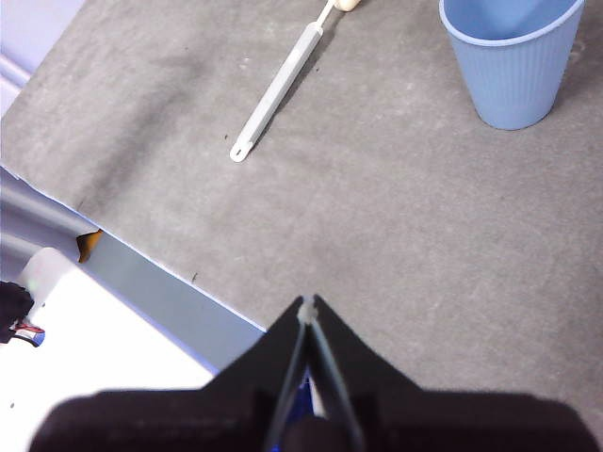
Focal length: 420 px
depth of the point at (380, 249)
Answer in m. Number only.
0.340

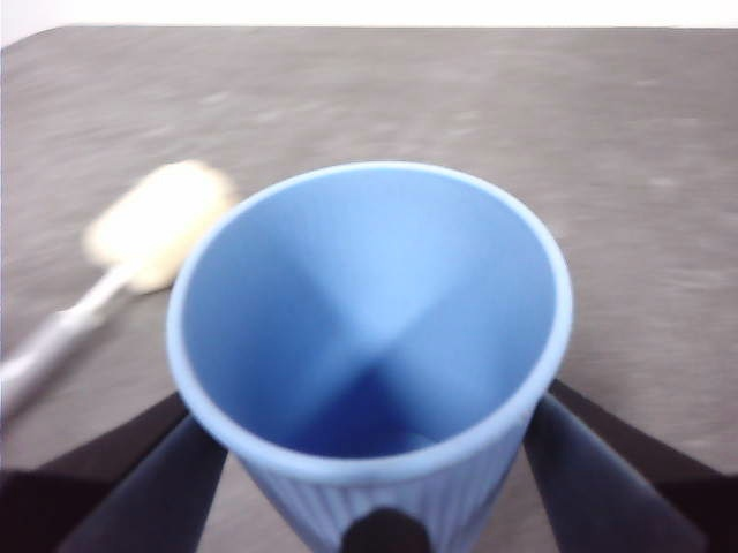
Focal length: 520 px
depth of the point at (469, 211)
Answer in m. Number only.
0.116

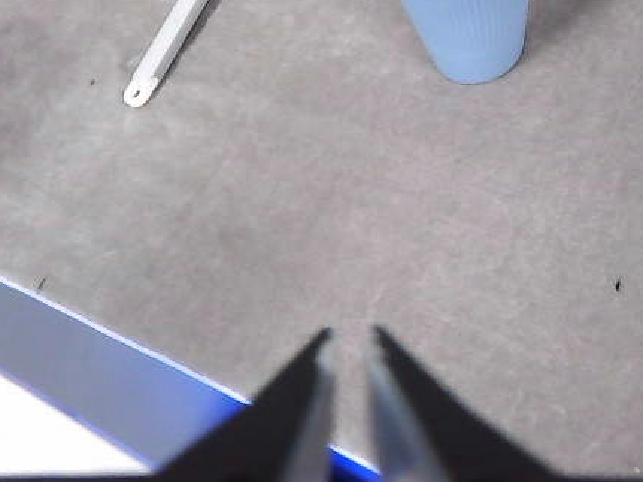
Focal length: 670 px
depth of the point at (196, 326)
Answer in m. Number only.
0.403

